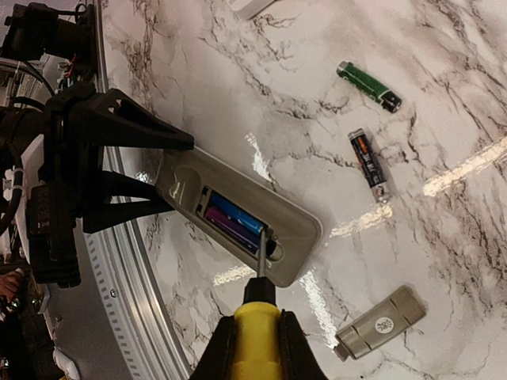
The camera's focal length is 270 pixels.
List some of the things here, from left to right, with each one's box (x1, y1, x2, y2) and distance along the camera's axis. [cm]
- white plastic object: [15, 135, 44, 263], 14.3 cm
- white plastic object: [53, 348, 80, 380], 42.8 cm
- purple battery: [204, 207, 260, 254], 17.3 cm
- blue battery: [210, 192, 264, 235], 16.9 cm
- green battery: [337, 61, 402, 113], 13.7 cm
- black battery: [348, 129, 390, 203], 14.2 cm

